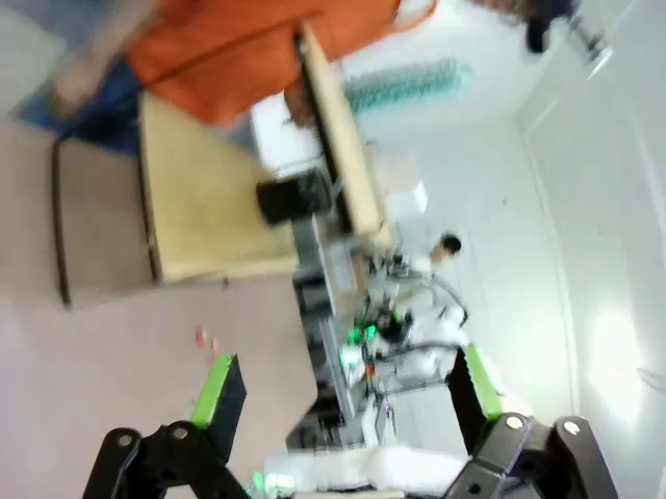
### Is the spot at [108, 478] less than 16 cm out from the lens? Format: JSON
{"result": true}

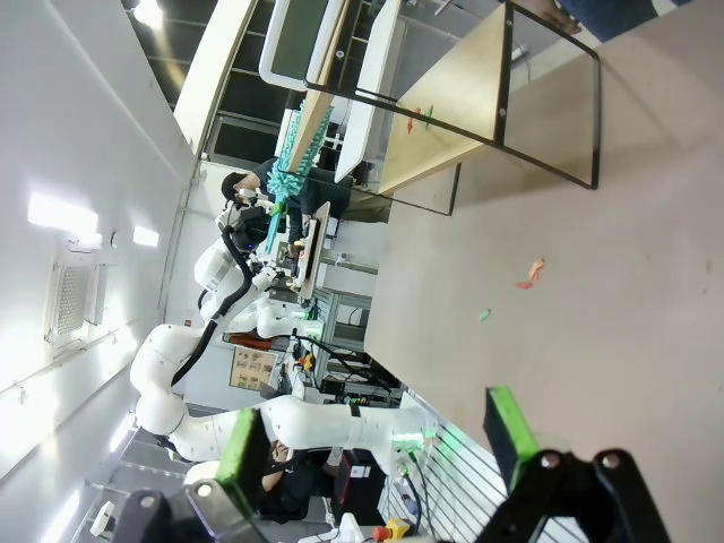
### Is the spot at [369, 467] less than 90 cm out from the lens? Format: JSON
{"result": false}

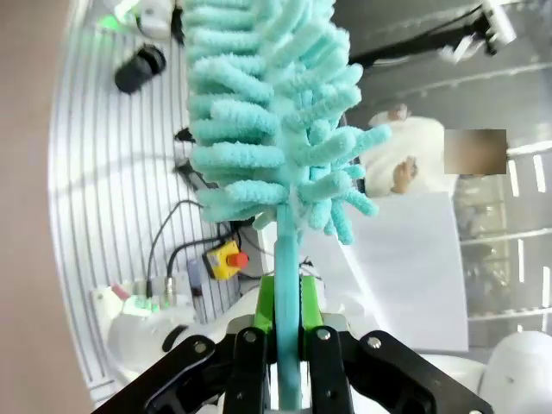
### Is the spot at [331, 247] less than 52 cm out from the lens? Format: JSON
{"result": false}

